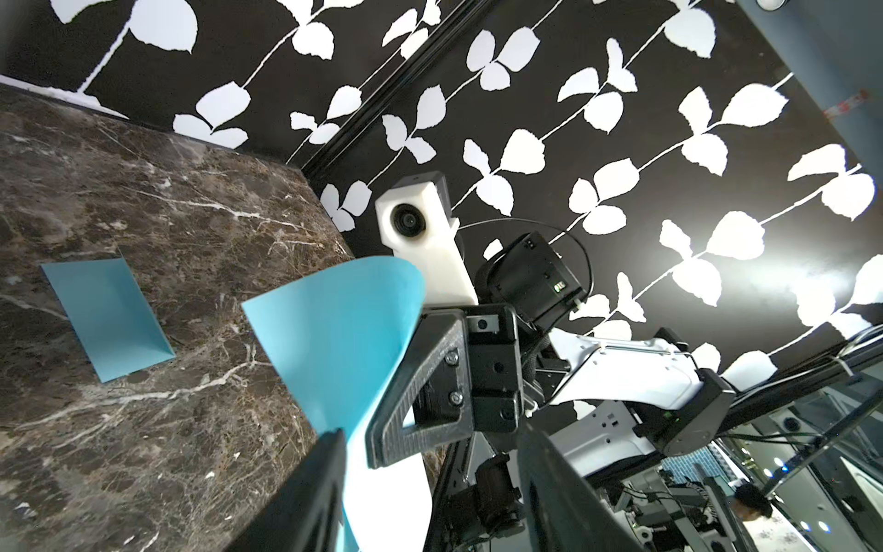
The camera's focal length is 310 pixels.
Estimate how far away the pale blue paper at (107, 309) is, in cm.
29.7
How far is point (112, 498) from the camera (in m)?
0.24
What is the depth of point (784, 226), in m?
0.62
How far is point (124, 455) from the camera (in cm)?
25.6
